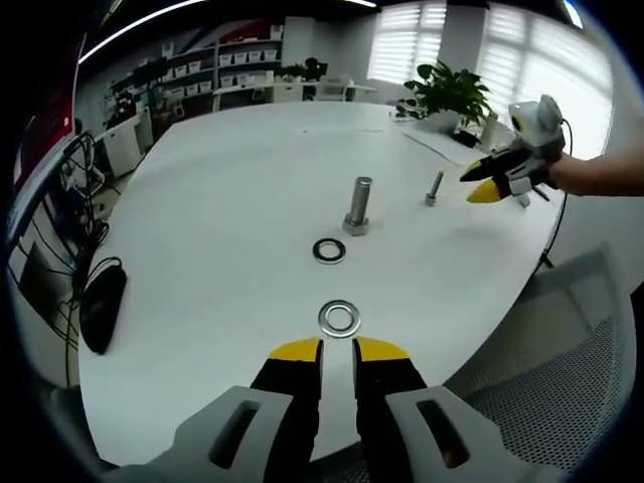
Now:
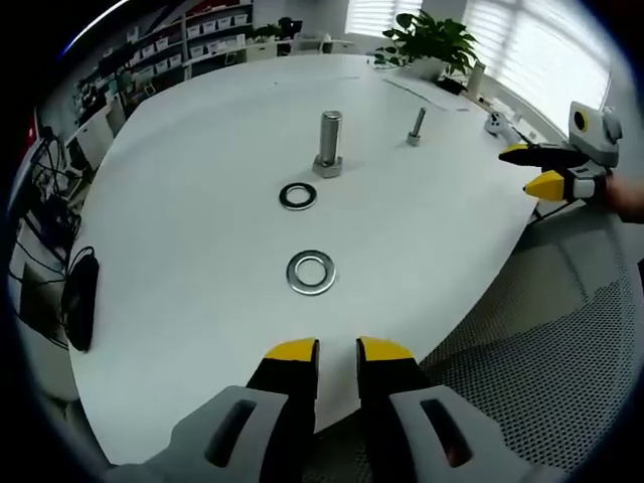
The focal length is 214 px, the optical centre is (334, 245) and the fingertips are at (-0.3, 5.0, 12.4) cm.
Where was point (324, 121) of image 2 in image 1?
[357, 186]
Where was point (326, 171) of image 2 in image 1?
[354, 230]
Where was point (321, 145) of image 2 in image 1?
[352, 206]
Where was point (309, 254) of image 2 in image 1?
[338, 303]
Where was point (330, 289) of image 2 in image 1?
[355, 333]
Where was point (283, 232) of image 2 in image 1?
[314, 282]
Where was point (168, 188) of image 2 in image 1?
[202, 221]
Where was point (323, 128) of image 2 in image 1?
[355, 192]
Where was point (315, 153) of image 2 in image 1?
[345, 212]
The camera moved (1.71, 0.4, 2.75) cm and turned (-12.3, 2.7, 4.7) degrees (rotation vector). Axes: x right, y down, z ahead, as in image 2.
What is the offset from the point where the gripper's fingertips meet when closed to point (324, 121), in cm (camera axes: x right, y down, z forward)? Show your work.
In image 1: (357, 186)
Lens distortion: too large to triangulate
Depth ≈ 17.0 cm
Right of the camera ≈ -0.9 cm
Down from the camera ≈ -11.2 cm
From the fingertips = (right, down, depth) - fingertips = (-0.9, -11.2, 17.0) - (-0.3, 5.0, 12.4) = (-0.6, -16.2, 4.6) cm
Would closing now pinch that exact spot? no
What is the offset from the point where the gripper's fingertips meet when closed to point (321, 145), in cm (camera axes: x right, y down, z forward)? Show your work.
In image 1: (352, 206)
Lens distortion: too large to triangulate
Depth ≈ 19.4 cm
Right of the camera ≈ -1.3 cm
Down from the camera ≈ -9.8 cm
From the fingertips = (right, down, depth) - fingertips = (-1.3, -9.8, 19.4) - (-0.3, 5.0, 12.4) = (-1.0, -14.8, 7.0) cm
Would closing now pinch that exact spot? no
